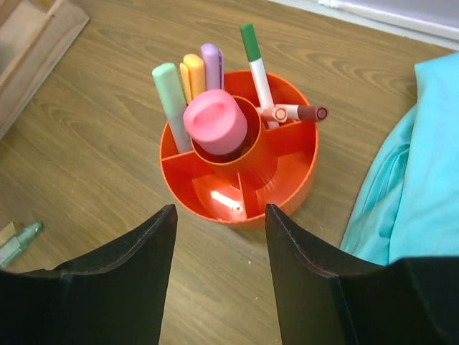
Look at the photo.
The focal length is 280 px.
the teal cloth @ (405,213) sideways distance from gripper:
right: 0.172 m
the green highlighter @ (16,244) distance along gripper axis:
0.103 m
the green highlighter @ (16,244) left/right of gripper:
left
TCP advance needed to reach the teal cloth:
0.060 m
